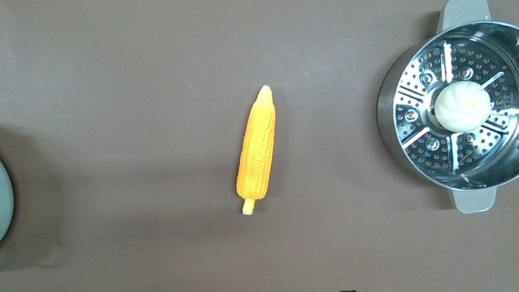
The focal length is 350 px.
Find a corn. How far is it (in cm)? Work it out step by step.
Pixel: (253, 172)
Edges: (247, 215), (267, 85)
Span in the image = √((267 - 247)² + (215 - 85)²) = 132 px
Actual span ≈ 20.9 cm
Depth = focal length · actual span / span in the image = 350 · 20.9 / 132 = 55.4 cm
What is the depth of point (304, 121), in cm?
57.7
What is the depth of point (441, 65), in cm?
54.7
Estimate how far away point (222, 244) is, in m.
0.614
